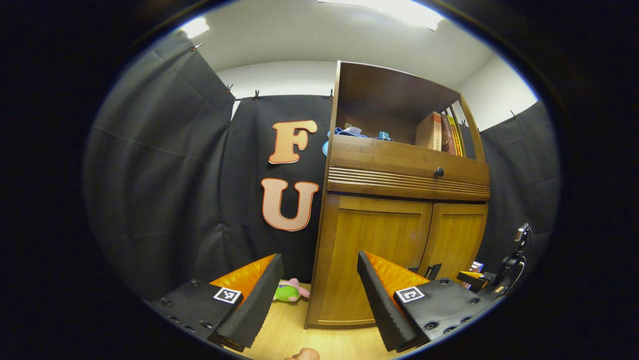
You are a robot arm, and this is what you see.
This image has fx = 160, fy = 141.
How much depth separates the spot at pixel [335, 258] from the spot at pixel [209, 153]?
approx. 46.3 cm
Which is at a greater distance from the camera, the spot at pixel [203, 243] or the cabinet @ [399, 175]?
the spot at pixel [203, 243]
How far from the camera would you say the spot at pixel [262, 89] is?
approx. 105.2 cm
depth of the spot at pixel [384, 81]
approx. 49.2 cm
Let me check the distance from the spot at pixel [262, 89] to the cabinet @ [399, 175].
approx. 129.6 cm
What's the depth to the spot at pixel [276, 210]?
approx. 86.7 cm
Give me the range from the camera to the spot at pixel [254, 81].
approx. 106.0 cm
